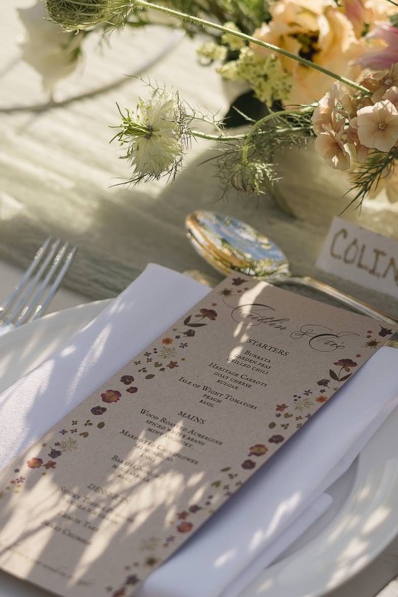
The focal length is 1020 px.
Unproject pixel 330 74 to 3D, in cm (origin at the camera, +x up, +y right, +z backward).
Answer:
(16, 9, -72)

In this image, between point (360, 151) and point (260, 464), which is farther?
point (360, 151)

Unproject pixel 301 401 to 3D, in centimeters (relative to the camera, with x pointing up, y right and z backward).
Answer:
(-7, 7, -64)

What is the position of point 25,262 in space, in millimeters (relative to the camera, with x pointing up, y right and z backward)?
(31, -150, -890)

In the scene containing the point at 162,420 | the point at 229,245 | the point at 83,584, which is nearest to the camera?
the point at 83,584

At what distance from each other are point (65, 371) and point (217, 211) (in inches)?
11.7

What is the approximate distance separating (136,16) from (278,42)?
0.14m

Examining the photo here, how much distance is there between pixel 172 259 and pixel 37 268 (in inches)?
4.6

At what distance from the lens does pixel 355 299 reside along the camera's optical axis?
0.81 m

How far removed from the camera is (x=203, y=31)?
1.00 meters

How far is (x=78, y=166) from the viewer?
1.03 metres

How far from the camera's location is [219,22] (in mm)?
1006

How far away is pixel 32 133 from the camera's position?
1.09 meters

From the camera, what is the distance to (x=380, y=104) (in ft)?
2.28

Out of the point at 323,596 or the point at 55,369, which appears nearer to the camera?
the point at 323,596

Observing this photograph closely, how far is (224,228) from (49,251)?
0.15m

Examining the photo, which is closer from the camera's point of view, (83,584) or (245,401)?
(83,584)

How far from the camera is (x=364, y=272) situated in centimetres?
85

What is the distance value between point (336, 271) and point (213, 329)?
19 cm

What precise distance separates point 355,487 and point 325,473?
0.07 feet

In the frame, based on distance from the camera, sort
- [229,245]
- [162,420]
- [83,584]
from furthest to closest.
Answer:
[229,245]
[162,420]
[83,584]

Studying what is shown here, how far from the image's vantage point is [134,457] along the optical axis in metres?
0.61

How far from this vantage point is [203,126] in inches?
39.3
